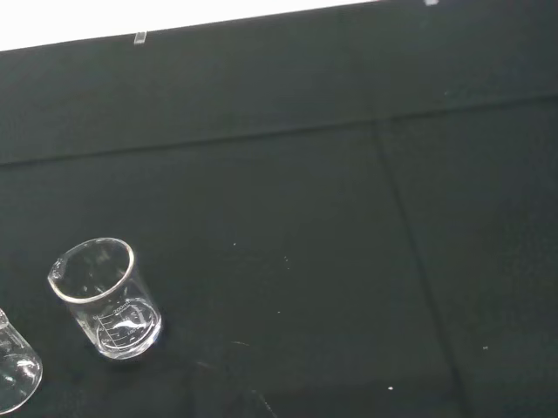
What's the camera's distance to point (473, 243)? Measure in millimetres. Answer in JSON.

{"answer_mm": 540}

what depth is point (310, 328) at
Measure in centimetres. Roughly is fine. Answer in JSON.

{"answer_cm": 49}

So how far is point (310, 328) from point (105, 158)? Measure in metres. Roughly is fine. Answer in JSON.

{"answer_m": 0.38}

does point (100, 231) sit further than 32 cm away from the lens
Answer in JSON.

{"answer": true}

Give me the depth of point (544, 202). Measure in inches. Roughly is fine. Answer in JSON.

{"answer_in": 22}

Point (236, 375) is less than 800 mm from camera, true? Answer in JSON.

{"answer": true}

